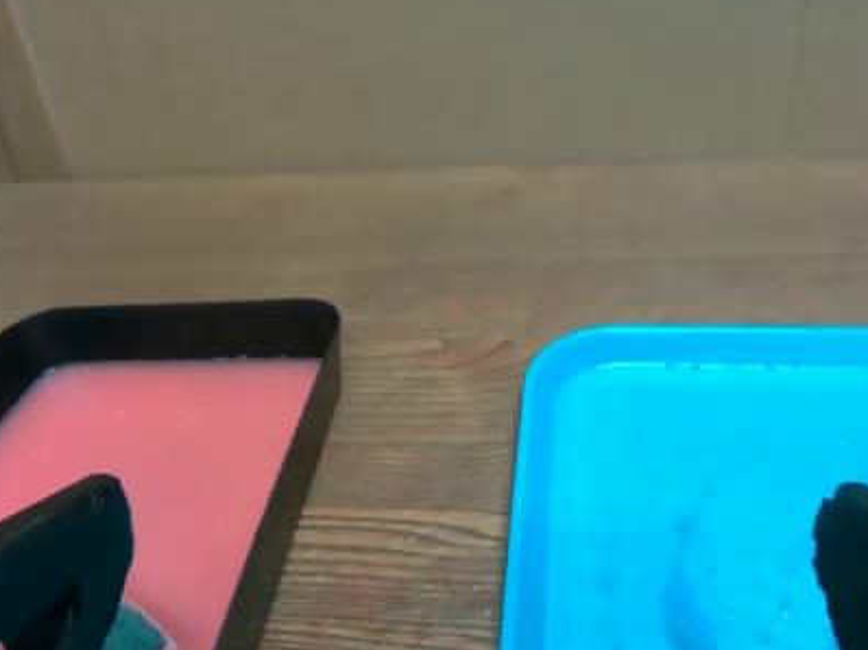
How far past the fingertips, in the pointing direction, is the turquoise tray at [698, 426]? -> 0.191m
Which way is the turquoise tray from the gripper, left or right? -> right
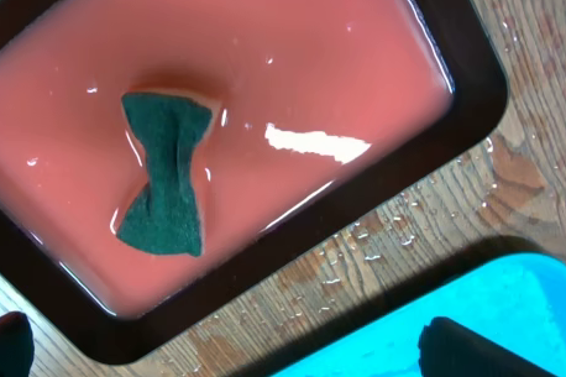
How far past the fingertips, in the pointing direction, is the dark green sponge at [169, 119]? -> 0.127m
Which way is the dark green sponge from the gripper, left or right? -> left
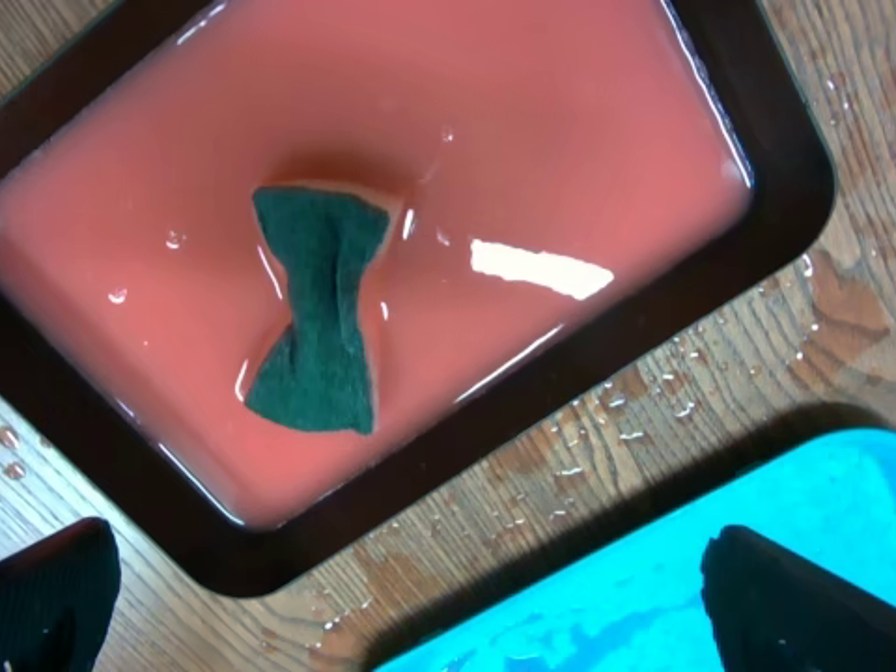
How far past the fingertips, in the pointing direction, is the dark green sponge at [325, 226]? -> 0.127m
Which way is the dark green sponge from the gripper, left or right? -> left
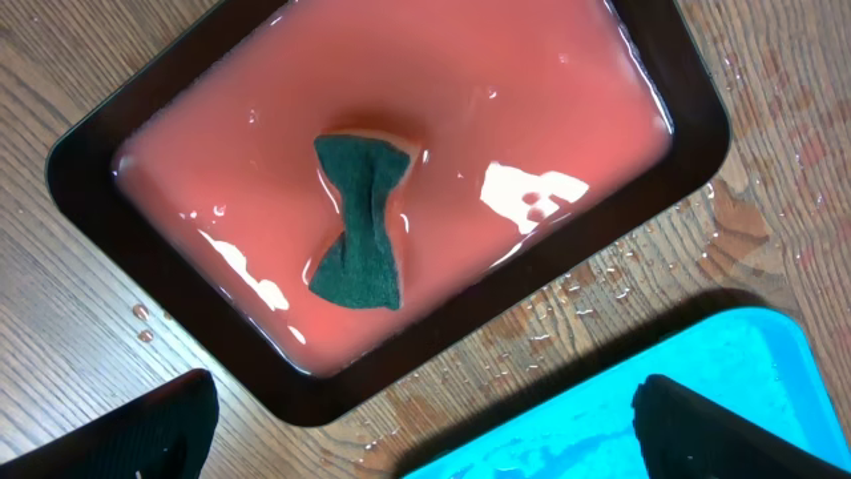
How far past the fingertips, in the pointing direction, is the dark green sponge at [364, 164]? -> 0.127m
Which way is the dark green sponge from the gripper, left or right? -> left
